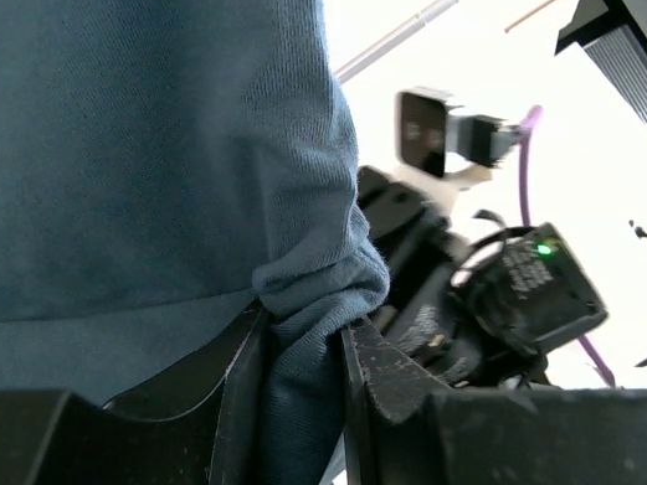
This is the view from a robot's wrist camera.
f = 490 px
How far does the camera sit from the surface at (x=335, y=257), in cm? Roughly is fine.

Around 13 centimeters

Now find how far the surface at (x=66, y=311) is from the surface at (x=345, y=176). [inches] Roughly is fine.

Around 5 inches

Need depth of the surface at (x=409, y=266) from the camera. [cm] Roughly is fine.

Around 23 centimeters

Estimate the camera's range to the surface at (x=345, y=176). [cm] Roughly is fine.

Around 13 centimeters

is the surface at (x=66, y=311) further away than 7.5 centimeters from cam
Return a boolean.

True

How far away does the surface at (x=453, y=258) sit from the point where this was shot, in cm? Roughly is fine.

Around 22 centimeters

